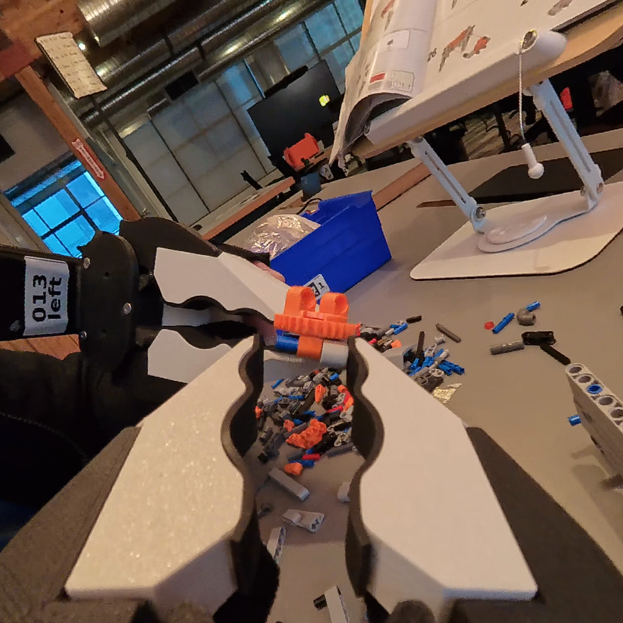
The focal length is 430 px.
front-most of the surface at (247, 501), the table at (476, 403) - The surface at (247, 501)
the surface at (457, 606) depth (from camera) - 56 millimetres
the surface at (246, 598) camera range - 236 millimetres
